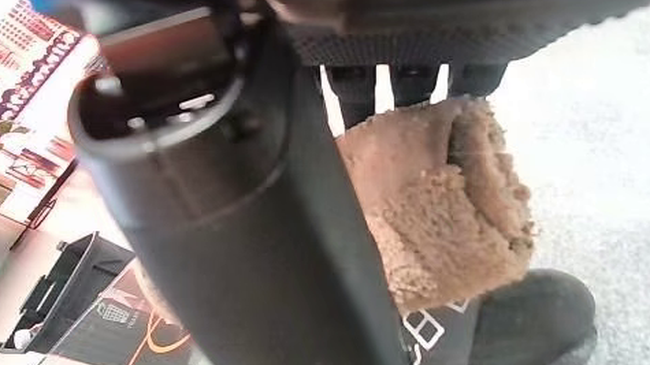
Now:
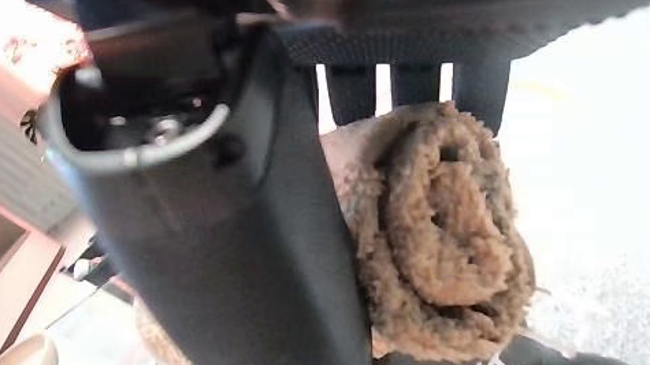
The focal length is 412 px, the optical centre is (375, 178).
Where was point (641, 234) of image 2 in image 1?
[550, 170]
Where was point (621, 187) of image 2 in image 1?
[527, 135]
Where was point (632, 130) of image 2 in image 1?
[526, 85]
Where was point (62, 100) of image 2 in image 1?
on the gripper
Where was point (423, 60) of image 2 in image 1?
on the gripper
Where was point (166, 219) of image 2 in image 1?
on the gripper
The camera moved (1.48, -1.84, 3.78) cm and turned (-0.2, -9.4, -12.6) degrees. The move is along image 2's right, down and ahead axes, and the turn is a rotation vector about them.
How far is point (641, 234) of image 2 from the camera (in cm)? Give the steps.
In image 1: (550, 170)
Lens distortion: small
Corrected for the turn = (550, 170) rotated by (0.2, 9.4, 12.6) degrees = (633, 217)
Shift in y = 217 - 234 = -17 px
Pixels from centre = 217 - 178 = 39 px
Depth = (focal length × move down - pixels from centre × move ahead) / shift = (412 × (-1.84) - 39 × 3.78) / (-17) = (-758.08 - 147.42) / (-17) = -905.5 / (-17) = 53.3 cm
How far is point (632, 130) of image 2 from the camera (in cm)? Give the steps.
In image 1: (526, 85)
Lens distortion: small
Corrected for the turn = (526, 85) rotated by (0.2, 9.4, 12.6) degrees = (627, 122)
Shift in y = 122 - 130 = -8 px, too small to triangulate
Depth ≈ 65.8 cm
